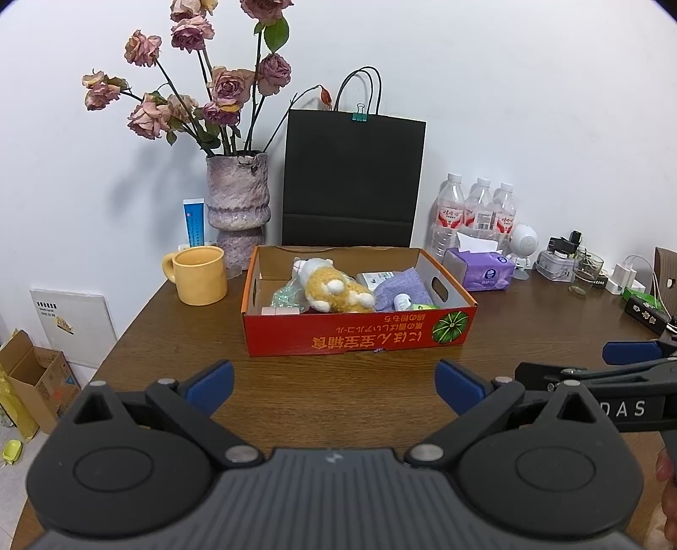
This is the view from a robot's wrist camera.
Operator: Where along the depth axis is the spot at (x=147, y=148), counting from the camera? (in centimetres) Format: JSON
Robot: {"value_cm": 62.1}
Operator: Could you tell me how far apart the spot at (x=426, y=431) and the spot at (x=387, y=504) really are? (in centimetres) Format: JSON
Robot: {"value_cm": 32.3}
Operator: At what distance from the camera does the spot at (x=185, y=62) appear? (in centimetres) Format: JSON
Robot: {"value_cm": 52.9}
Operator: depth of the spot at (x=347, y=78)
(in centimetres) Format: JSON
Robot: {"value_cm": 57.2}
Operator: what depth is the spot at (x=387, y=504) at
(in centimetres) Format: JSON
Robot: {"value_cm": 4.0}
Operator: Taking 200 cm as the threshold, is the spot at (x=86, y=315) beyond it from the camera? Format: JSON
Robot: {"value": false}
